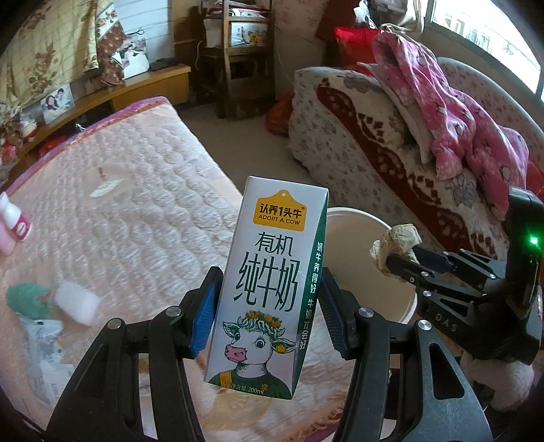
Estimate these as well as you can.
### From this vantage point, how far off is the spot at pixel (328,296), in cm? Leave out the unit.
9.0

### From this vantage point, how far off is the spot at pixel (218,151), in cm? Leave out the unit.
107.7

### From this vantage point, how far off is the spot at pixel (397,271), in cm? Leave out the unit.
16.4

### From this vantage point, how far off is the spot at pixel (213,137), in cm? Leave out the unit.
115.4

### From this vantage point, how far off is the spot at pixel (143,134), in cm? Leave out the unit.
38.1

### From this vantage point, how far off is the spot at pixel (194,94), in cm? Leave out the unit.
136.2

